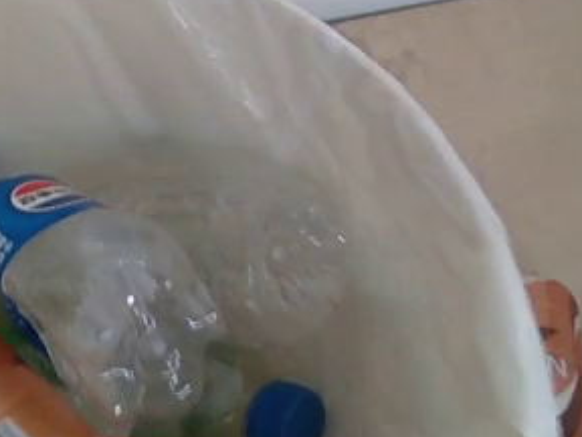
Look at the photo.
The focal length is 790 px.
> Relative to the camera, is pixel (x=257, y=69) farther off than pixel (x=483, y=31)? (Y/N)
N.
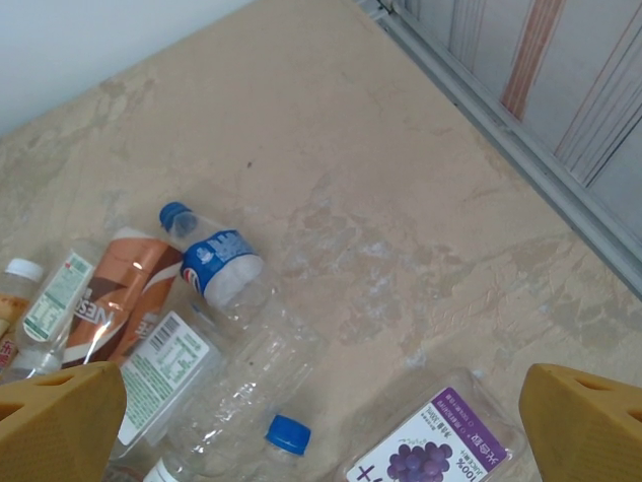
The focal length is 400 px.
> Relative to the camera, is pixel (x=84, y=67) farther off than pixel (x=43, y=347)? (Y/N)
Y.
